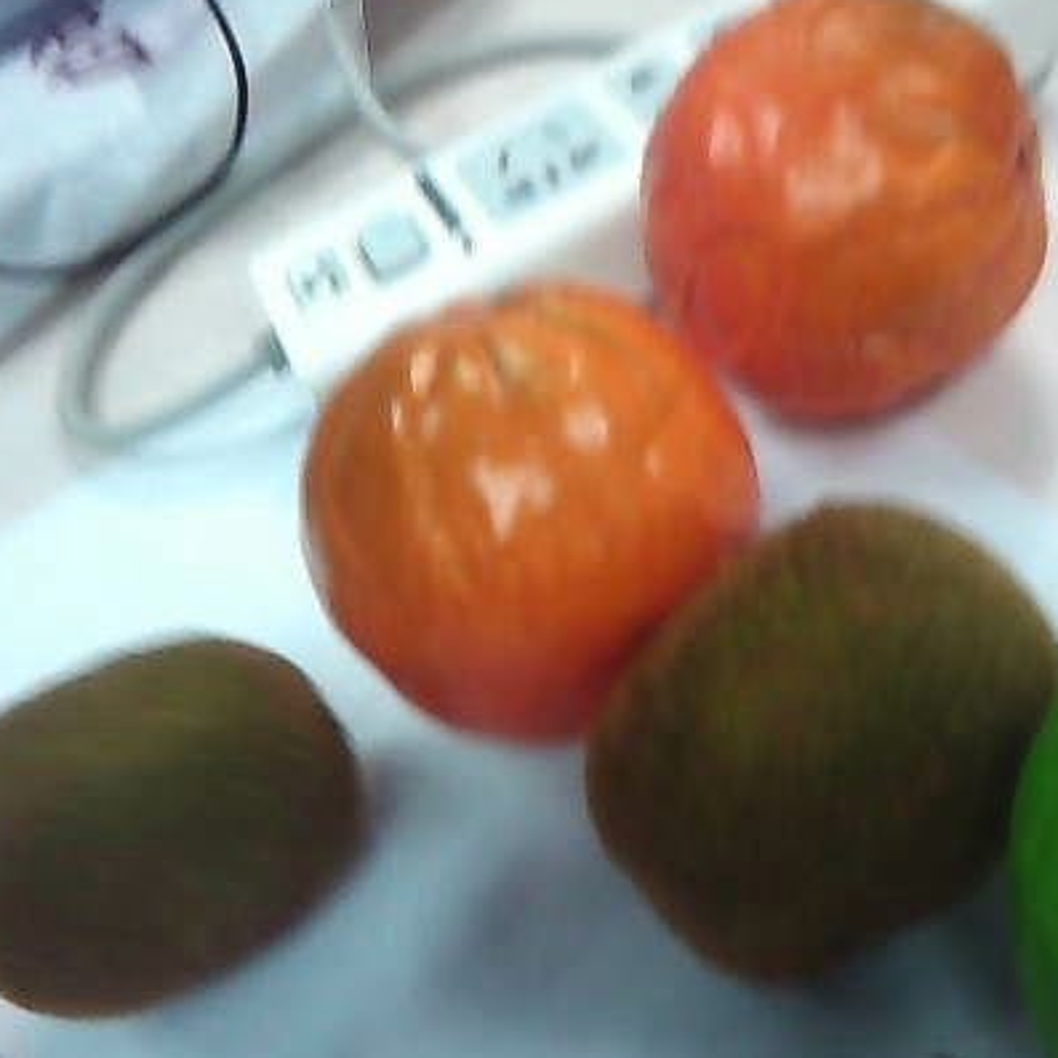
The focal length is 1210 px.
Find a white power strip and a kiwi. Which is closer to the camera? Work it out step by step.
White power strip: at (534, 193), depth ≈ 27.5 cm
Kiwi: at (808, 750), depth ≈ 15.4 cm
Depths: 15.4 < 27.5
Answer: kiwi
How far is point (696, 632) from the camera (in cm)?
16.5
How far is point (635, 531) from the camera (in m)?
0.179
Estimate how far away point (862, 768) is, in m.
0.154
